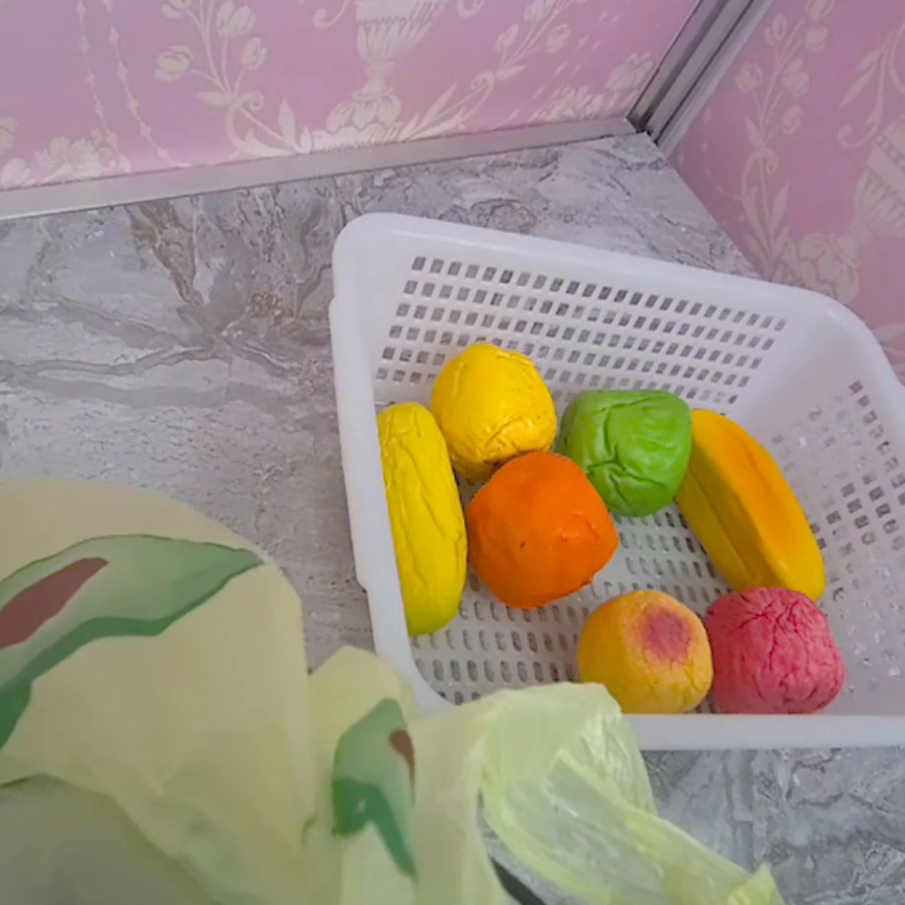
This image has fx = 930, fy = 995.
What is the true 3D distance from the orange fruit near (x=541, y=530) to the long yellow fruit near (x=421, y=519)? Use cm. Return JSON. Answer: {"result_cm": 6.0}
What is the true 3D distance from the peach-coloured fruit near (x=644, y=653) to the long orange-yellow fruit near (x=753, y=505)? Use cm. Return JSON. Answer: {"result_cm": 13.9}
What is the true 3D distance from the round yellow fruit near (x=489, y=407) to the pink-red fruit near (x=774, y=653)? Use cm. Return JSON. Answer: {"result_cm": 18.5}
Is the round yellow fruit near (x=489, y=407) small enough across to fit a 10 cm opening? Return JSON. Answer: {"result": true}
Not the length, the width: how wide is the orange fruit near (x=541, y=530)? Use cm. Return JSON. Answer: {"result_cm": 7.1}
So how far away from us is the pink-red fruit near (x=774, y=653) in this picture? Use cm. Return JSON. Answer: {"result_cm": 46.5}
